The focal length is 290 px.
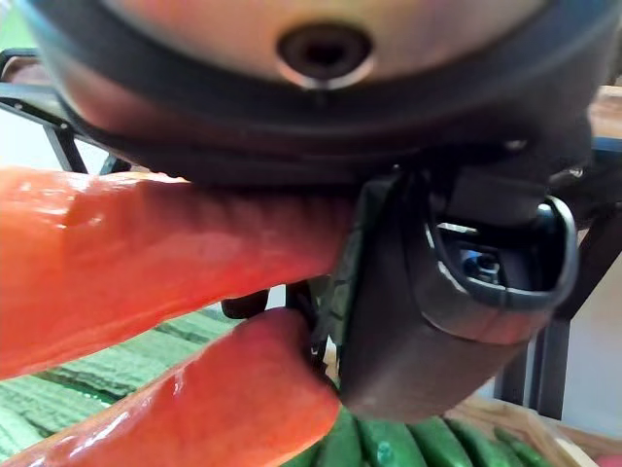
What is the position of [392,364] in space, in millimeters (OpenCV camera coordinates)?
(16, 26, 67)

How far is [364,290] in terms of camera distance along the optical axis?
0.069 meters

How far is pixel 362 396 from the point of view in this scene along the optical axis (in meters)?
0.080

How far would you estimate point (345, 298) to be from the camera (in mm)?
72

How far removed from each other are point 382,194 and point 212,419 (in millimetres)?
61

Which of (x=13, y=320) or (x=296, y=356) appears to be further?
(x=296, y=356)

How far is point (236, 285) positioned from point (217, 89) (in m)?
0.039

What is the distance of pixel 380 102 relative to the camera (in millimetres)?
45

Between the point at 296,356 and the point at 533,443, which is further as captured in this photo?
the point at 533,443

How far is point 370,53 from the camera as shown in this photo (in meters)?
0.041

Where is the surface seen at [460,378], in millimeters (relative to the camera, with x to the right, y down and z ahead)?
(30, 29, 64)

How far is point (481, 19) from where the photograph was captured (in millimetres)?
37

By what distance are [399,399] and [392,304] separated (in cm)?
3.2

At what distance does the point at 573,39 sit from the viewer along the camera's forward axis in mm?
38

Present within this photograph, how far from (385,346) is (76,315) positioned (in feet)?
0.197

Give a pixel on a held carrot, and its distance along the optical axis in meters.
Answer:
[146, 253], 0.055 meters

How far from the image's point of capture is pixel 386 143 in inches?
1.97

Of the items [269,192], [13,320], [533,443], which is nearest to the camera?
[13,320]
